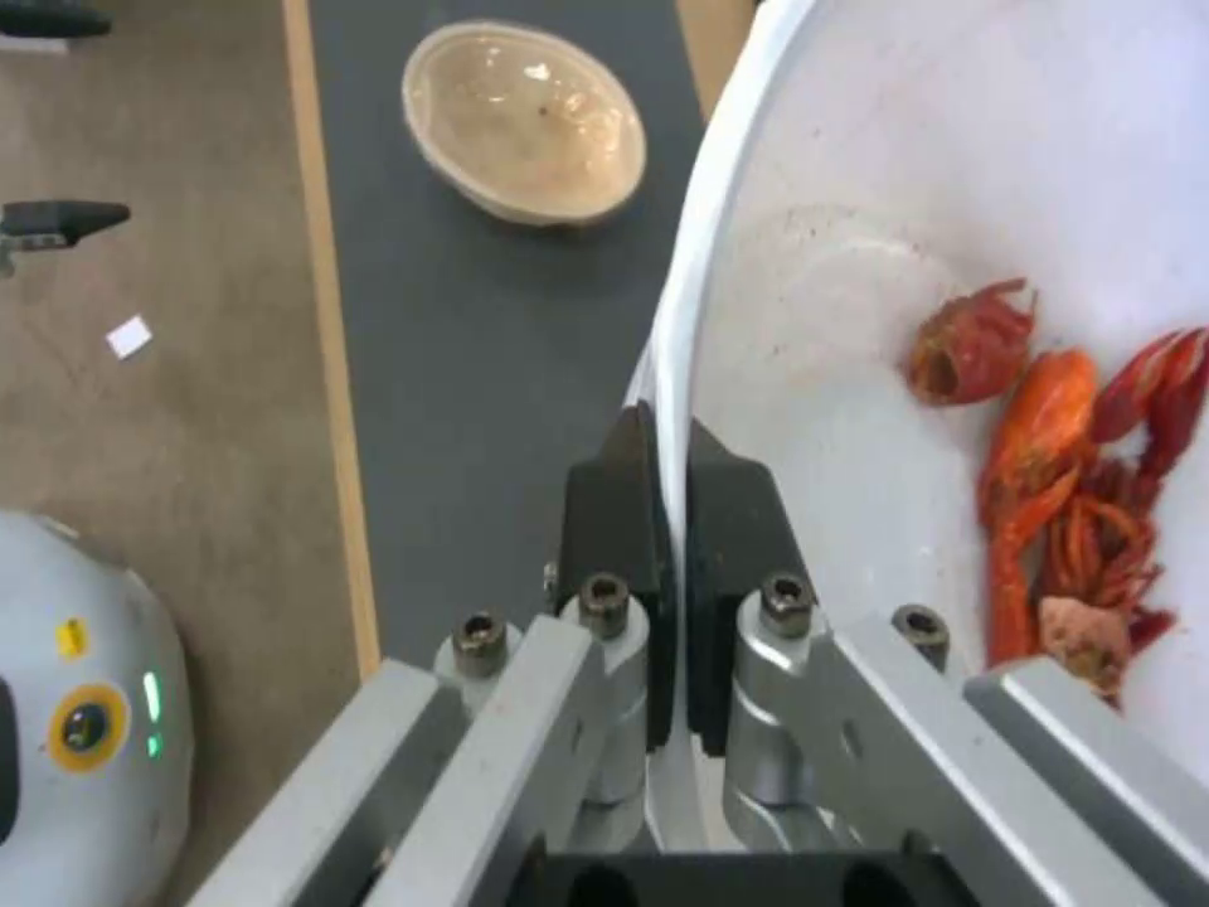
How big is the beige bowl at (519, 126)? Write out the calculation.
Physical span: about 16.4 cm
Edge pixels: (471, 199), (574, 45)
Apparent span = sqrt((574 - 471)^2 + (199 - 45)^2) = 185 px
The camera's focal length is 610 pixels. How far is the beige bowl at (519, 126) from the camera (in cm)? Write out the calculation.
Distance from the camera = focal length * physical span / apparent span = 610 * 16.4 / 185 = 54.1 cm
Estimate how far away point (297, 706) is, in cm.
111.3
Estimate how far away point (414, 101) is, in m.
0.517
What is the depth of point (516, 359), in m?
0.555
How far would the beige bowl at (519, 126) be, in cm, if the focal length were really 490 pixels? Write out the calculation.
Distance from the camera = focal length * physical span / apparent span = 490 * 16.4 / 185 = 43.4 cm
